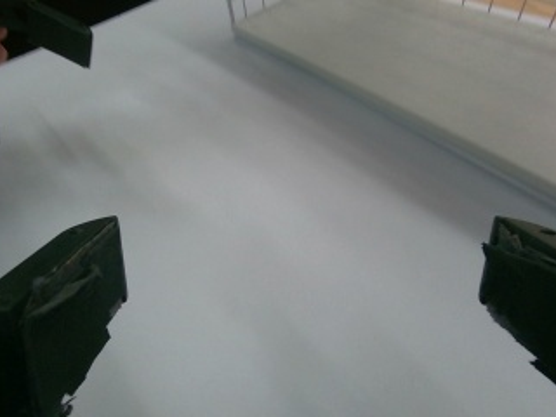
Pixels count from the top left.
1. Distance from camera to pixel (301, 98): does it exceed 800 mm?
no
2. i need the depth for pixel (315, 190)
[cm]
approx. 24.7 cm
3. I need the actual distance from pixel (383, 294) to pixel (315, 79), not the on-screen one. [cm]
approx. 20.1 cm
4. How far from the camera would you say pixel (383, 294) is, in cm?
approx. 19.7 cm
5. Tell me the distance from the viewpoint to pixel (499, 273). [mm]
approx. 84 mm
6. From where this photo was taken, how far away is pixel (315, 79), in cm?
approx. 32.3 cm
